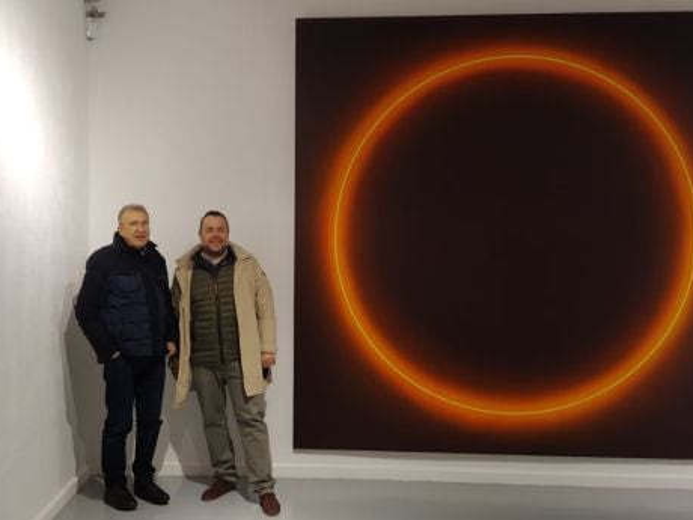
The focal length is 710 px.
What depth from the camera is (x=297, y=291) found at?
376 centimetres

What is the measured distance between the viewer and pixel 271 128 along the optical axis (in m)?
3.79

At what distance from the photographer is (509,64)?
3727 millimetres

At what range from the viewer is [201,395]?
11.5 ft

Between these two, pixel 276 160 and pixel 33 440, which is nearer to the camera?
pixel 33 440

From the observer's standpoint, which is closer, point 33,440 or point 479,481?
point 33,440

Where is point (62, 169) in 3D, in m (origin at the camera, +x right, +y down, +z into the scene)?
(-1.39, -0.44, 3.43)

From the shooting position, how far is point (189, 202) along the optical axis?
380 cm

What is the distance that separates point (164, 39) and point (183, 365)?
1741 millimetres

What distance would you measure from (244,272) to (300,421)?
3.04 ft

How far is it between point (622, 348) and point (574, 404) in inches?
15.0

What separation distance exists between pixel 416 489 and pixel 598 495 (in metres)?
0.92

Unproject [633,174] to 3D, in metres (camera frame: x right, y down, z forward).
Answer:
(1.48, -0.44, 3.71)

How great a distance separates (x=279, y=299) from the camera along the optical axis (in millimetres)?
3803

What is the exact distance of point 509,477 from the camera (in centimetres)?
379

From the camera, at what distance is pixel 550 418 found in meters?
3.75

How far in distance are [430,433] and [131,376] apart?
1.58m

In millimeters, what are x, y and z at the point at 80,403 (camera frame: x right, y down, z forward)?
(-1397, 752, 3670)

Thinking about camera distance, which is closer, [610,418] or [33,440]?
[33,440]

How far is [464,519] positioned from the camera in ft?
11.0

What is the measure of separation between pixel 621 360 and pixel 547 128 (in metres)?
1.27
